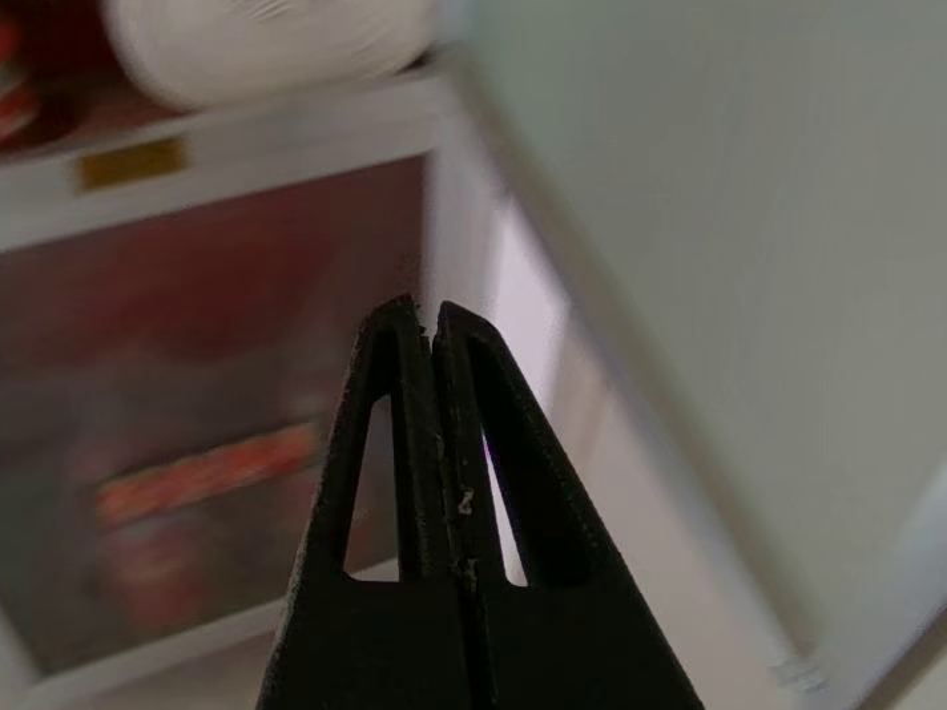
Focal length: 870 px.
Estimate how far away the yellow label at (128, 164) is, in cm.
71.4
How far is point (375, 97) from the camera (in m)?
0.768
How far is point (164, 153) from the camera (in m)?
0.727
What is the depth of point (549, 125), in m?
0.574
